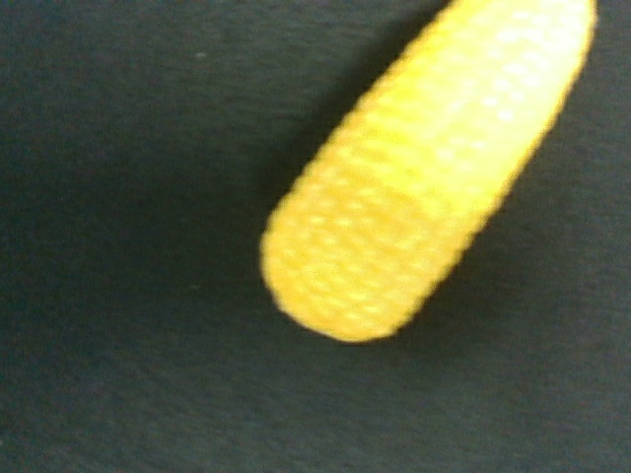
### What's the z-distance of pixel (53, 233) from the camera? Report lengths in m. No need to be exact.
about 0.14 metres

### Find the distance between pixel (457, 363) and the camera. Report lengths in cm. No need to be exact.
about 14 centimetres

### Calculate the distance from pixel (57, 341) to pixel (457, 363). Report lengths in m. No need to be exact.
about 0.09 metres

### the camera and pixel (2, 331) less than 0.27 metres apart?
yep

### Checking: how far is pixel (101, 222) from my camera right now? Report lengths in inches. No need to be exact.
about 6 inches

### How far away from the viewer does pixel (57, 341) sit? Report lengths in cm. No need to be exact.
about 14 centimetres

